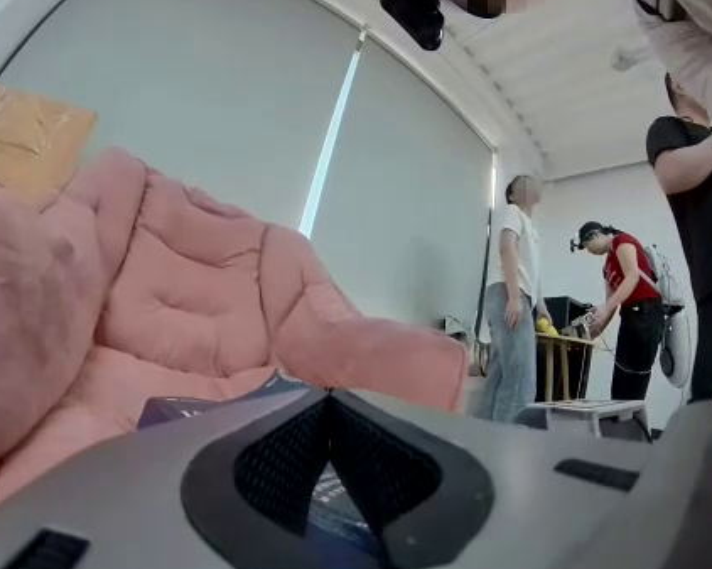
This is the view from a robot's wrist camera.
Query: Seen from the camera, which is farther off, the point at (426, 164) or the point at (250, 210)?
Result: the point at (426, 164)
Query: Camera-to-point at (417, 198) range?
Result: 60.2 inches
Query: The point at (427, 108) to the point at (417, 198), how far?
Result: 31.1 inches
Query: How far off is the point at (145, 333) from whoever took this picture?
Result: 13.3 inches
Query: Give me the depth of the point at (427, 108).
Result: 64.4 inches
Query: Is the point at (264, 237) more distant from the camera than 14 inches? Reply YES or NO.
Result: YES
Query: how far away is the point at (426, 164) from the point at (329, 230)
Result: 36.4 inches
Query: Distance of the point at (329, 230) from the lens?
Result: 45.4 inches
